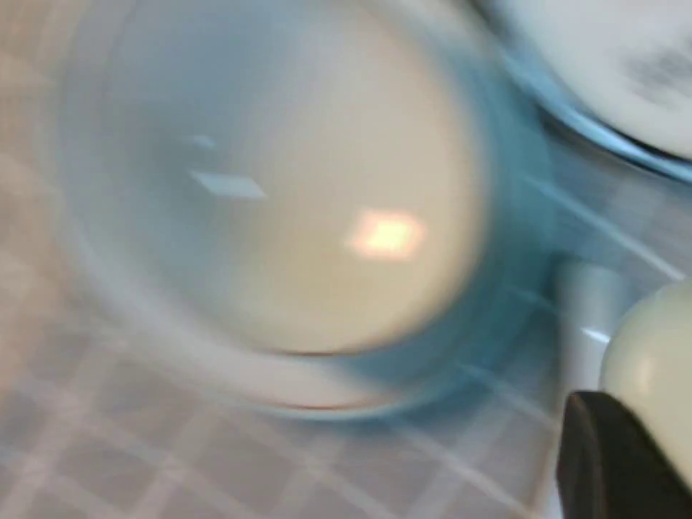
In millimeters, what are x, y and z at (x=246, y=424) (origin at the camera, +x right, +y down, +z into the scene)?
(-41, 69, 276)

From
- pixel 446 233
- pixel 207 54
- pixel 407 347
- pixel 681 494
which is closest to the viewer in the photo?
pixel 681 494

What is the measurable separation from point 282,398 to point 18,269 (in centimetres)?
12.0

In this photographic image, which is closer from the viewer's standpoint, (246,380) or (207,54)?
(207,54)

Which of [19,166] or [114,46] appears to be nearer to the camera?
[114,46]

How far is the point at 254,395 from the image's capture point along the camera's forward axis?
258mm

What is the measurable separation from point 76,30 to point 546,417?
0.23 metres

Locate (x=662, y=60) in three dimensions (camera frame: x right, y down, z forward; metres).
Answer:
(0.109, -0.068, 0.220)

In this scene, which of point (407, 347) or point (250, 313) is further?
point (407, 347)

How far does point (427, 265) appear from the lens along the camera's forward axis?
0.668 feet

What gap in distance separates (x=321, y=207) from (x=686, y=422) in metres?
0.15

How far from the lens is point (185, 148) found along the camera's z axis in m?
0.24

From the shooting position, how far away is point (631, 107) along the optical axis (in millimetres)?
220

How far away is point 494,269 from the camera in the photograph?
23.8 cm

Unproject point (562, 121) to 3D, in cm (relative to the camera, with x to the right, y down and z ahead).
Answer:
(7.8, -5.0, 23.2)

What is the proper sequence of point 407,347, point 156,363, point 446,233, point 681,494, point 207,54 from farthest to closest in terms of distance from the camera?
point 156,363
point 407,347
point 207,54
point 446,233
point 681,494

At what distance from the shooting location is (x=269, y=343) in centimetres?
21.8

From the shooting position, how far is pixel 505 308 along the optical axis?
251 millimetres

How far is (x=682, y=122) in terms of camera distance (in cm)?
21.8

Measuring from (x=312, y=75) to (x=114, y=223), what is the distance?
0.319 feet

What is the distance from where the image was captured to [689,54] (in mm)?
219

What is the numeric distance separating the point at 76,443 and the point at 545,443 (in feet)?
0.65

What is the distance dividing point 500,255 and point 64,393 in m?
0.19
